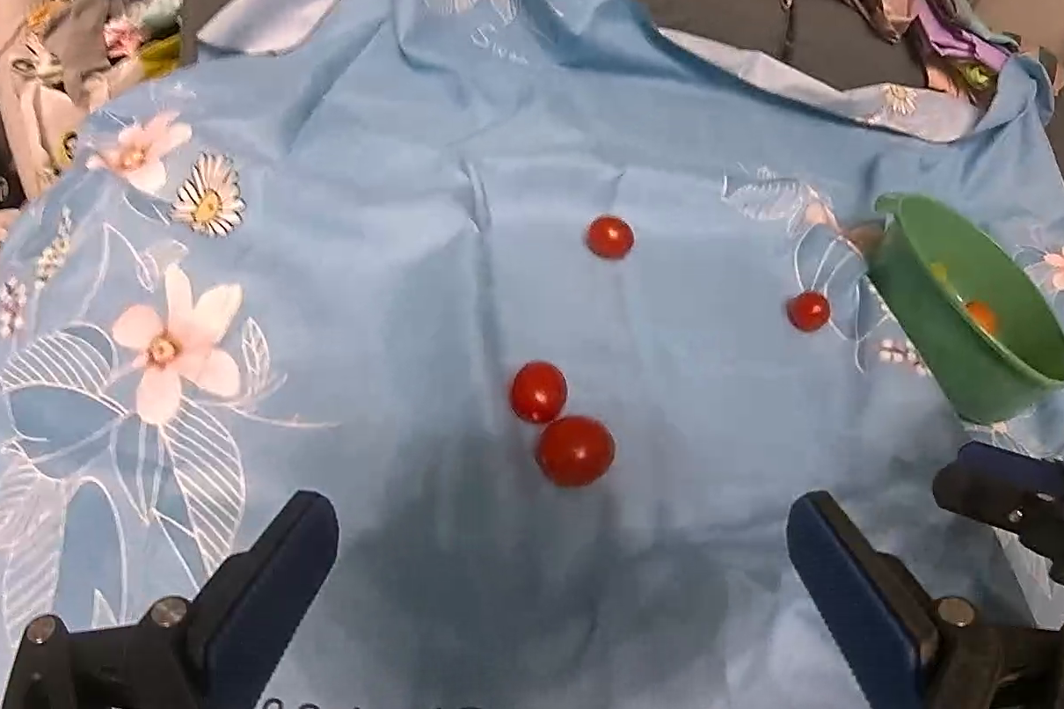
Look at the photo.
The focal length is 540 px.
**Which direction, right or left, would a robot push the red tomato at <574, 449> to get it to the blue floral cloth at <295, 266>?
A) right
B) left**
B) left

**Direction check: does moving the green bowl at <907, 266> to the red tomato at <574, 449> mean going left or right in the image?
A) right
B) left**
B) left

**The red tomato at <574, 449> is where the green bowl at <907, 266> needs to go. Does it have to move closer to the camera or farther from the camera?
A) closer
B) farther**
A) closer

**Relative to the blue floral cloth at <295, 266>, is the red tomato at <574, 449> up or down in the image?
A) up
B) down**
B) down

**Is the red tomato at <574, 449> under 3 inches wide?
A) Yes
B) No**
A) Yes

